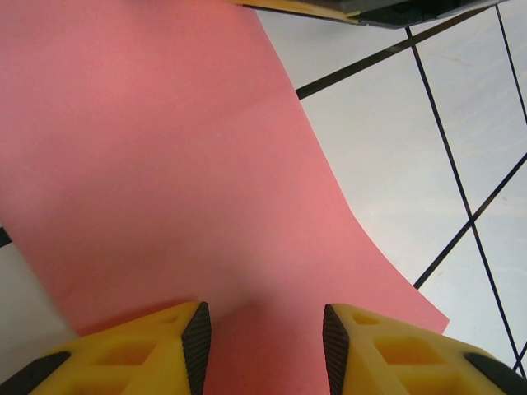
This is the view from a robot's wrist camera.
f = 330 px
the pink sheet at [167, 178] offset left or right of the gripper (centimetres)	2.8 to the left
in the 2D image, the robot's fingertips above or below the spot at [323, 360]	above
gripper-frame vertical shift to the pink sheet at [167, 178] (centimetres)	3.7 up
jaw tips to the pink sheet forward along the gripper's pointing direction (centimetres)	1.6
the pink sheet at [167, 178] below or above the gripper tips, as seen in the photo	above
